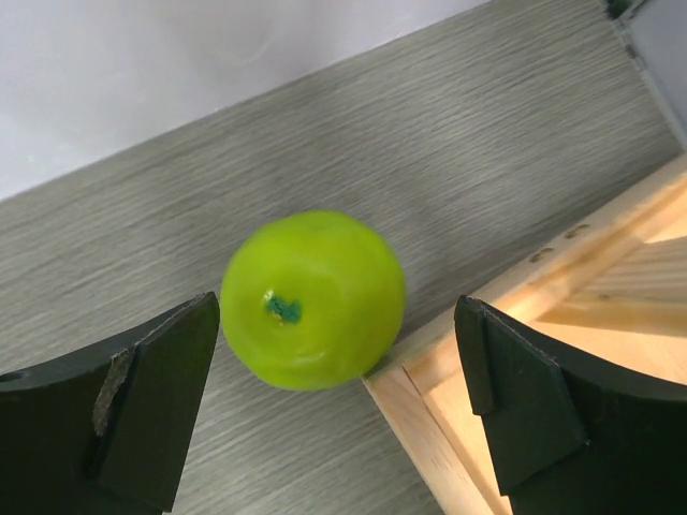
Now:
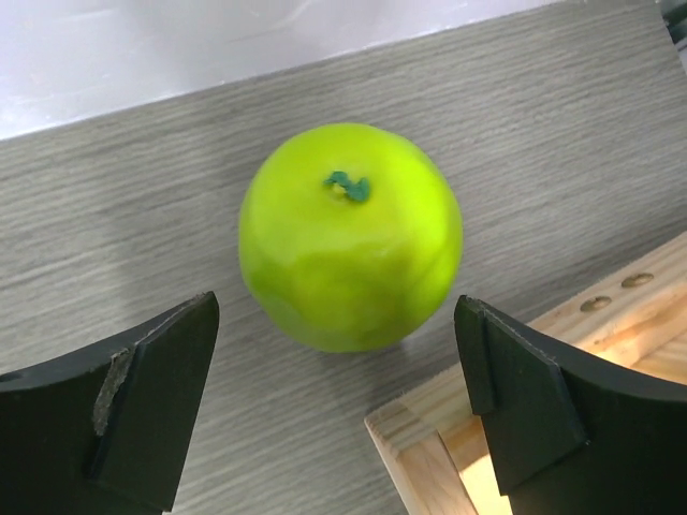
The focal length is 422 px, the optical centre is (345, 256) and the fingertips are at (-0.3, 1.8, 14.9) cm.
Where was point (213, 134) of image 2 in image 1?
[211, 153]
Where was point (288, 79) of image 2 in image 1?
[267, 100]
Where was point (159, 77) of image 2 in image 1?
[162, 115]
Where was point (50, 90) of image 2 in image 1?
[85, 136]
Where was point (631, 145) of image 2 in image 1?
[577, 114]
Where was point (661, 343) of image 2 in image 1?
[589, 279]
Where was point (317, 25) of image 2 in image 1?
[282, 55]
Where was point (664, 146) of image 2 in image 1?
[609, 111]
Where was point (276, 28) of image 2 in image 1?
[249, 63]
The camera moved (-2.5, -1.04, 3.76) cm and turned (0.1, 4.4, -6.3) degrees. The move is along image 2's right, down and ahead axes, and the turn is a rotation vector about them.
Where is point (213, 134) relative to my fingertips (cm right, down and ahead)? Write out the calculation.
In image 1: (211, 153)
Lens distortion: small
With the camera's turn undone = (211, 153) rotated by (-0.1, -4.4, 6.3) degrees = (187, 135)
Disparity in x = 187 - 213 = -26 px
Pixels from centre = 187 - 345 = -158 px
Depth = (focal length · move right - pixels from centre · move ahead) / disparity = (422 · (-2.5) - (-158) · 3.76) / (-26) = (-1055 - (-594.08)) / (-26) = -460.92 / (-26) = 17.7 cm
Right of the camera = (x - centre x) · depth / focal length = (213 - 345) · 17.7 / 422 = -5.5 cm
Down from the camera = (y - centre y) · depth / focal length = (134 - 256) · 17.7 / 422 = -5.1 cm
From the fingertips = (right, down, depth) - fingertips = (-5.5, -5.1, 17.7) - (-0.3, 1.8, 14.9) = (-5.2, -6.9, 2.8) cm
Between the fingers? no
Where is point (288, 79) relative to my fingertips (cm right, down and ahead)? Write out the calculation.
In image 1: (267, 100)
Lens distortion: small
With the camera's turn undone = (267, 100) rotated by (-0.1, -4.4, 6.3) degrees = (251, 89)
Disparity in x = 251 - 288 = -37 px
Pixels from centre = 251 - 345 = -94 px
Depth = (focal length · move right - pixels from centre · move ahead) / disparity = (422 · (-2.5) - (-94) · 3.76) / (-37) = (-1055 - (-353.44)) / (-37) = -701.56 / (-37) = 19.0 cm
Right of the camera = (x - centre x) · depth / focal length = (288 - 345) · 19.0 / 422 = -2.6 cm
Down from the camera = (y - centre y) · depth / focal length = (79 - 256) · 19.0 / 422 = -8.0 cm
From the fingertips = (right, down, depth) - fingertips = (-2.6, -8.0, 19.0) - (-0.3, 1.8, 14.9) = (-2.3, -9.8, 4.1) cm
Between the fingers? no
